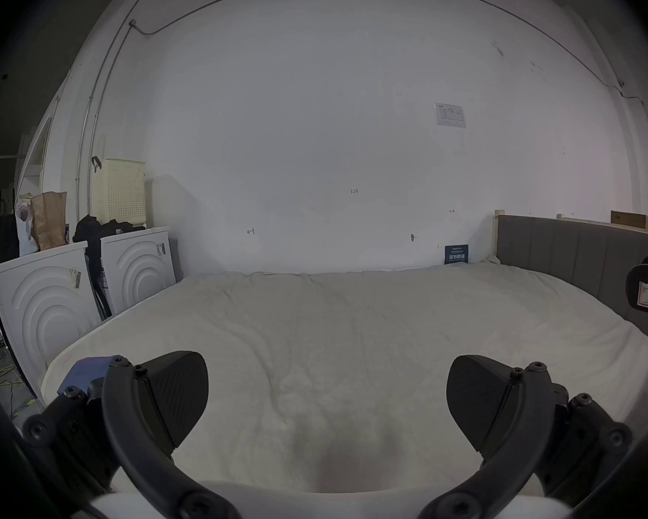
I want the one farther from the camera, the surface at <350, 404> or the surface at <301, 219>.
=> the surface at <301, 219>
I want the one farther from the camera, the surface at <439, 363> or the surface at <315, 408>.
=> the surface at <439, 363>
I want the one farther from the camera, the surface at <226, 420> or the surface at <426, 97>.
=> the surface at <426, 97>
The surface at <315, 408> from the surface at <485, 213>, distance?
=> 1.449 metres
Give me the range from the camera to the surface at <485, 213>.
=> 1.126 metres
